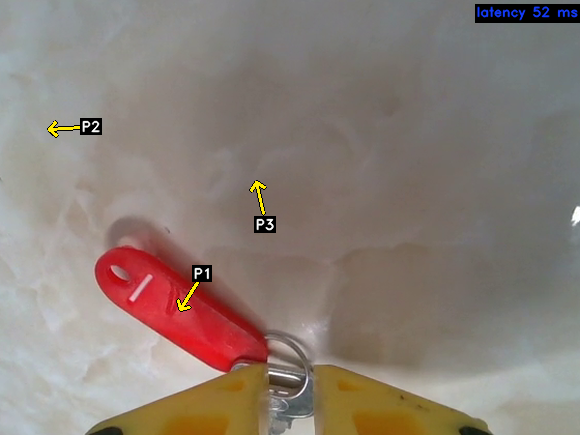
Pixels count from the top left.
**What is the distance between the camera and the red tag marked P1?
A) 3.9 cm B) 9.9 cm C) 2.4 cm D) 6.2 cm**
B)

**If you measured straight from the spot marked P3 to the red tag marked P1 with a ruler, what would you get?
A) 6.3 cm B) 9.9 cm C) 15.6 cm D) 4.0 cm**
D)

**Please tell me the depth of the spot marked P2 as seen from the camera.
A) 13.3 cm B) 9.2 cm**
B)

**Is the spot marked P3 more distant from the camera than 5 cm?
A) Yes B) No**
A)

